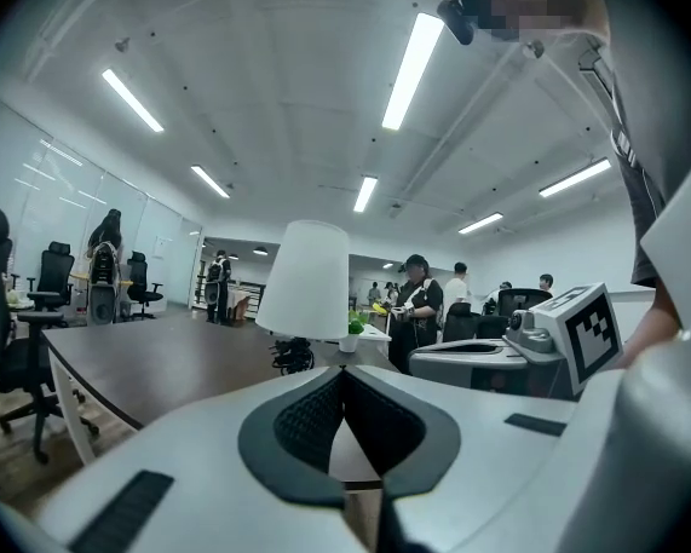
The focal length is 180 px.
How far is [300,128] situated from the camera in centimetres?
257.7

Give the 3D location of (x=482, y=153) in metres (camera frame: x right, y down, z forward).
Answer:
(2.238, -2.014, 2.274)

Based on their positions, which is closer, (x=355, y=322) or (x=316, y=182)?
(x=355, y=322)

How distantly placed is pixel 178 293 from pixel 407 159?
5.947 metres

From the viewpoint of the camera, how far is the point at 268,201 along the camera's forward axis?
4.630m

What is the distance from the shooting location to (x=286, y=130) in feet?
8.506

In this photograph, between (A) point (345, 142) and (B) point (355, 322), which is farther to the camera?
(A) point (345, 142)

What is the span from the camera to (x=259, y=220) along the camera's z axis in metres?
4.653

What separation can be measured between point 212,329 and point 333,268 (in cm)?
86.8

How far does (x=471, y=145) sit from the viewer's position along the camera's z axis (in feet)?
7.290

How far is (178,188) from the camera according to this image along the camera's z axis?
3.004 meters

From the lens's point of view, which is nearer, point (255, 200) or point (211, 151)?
point (211, 151)

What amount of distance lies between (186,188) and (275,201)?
90.48 inches

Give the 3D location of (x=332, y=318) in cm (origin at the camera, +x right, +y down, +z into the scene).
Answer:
(-2.1, 6.6, 28.0)

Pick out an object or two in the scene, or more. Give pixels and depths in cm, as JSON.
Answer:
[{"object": "lamp", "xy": [306, 280], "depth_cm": 27.3}]

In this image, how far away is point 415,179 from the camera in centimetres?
329.4

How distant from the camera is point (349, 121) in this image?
93.55 inches

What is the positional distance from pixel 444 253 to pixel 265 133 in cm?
549.2
